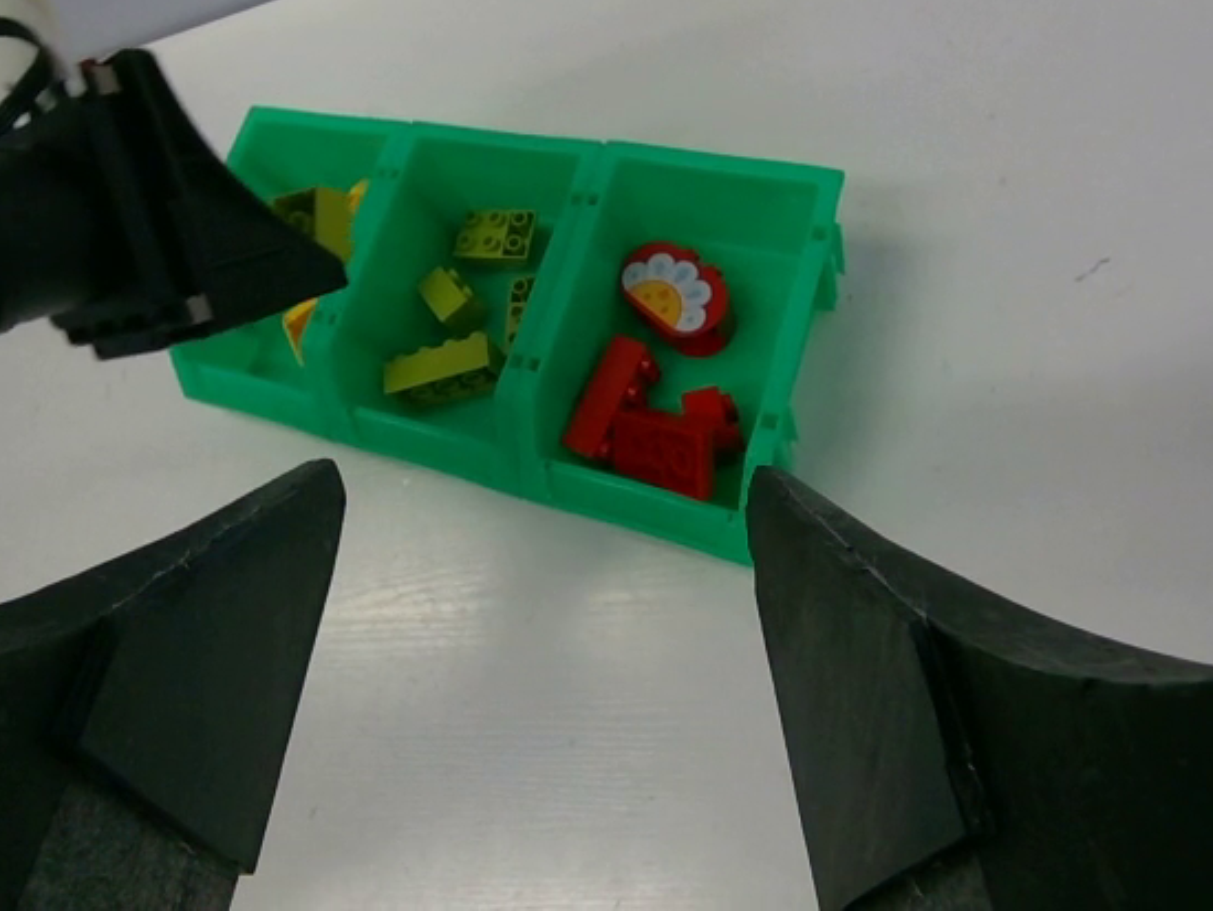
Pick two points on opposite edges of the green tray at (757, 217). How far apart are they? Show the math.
Real size ~ 17.8 cm
Edges: (461, 476), (559, 139)
Size in pixels = sqrt((559 - 461)**2 + (476 - 139)**2) = 351 px
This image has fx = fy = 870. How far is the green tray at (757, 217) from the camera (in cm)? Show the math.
Distance = focal length * real size / size in pixels = 870 * 17.8 / 351 = 44.1 cm
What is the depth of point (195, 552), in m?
0.099
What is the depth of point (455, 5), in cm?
61.9
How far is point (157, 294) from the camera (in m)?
0.287
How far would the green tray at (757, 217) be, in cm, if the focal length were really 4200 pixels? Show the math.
Distance = focal length * real size / size in pixels = 4200 * 17.8 / 351 = 213.0 cm
